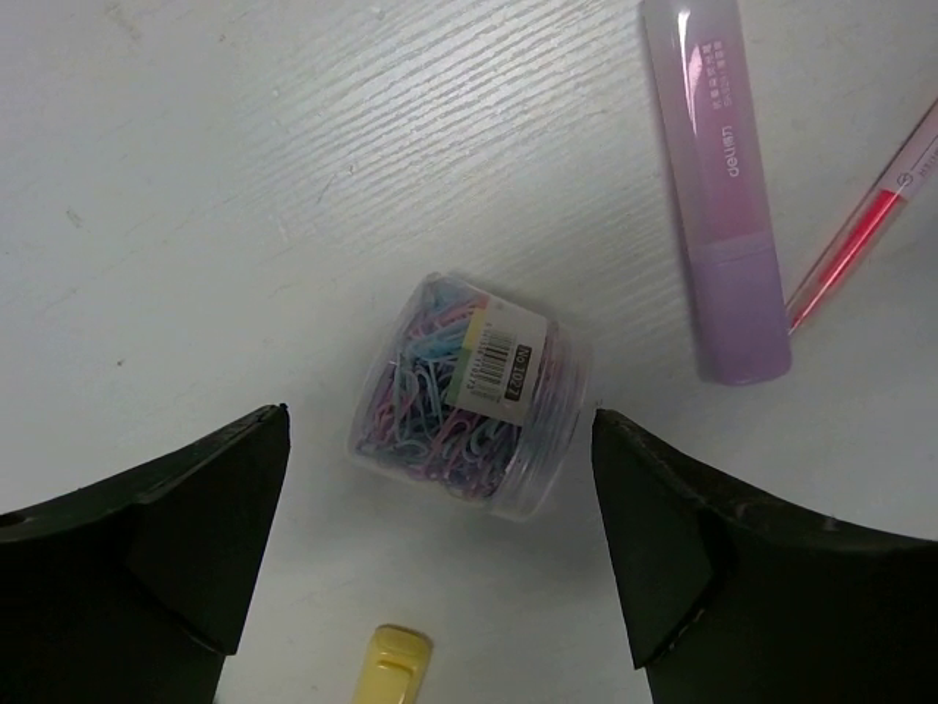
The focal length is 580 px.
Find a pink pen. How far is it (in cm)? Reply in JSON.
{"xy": [865, 236], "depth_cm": 17.1}
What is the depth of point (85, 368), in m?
0.207
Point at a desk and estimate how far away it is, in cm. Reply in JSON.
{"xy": [222, 176], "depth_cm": 18.5}
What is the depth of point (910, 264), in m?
0.175
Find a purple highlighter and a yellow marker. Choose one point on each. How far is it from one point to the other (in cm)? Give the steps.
Purple highlighter: at (718, 192), depth ~ 16.1 cm
Yellow marker: at (397, 662), depth ~ 21.9 cm
Gap in the image plane ~ 18.9 cm
Depth gap = 21.9 - 16.1 = 5.8 cm
Total distance = sqrt(gap in the image plane**2 + depth gap**2) = sqrt(18.9**2 + 5.8**2) = 19.8 cm
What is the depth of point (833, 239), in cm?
17.4
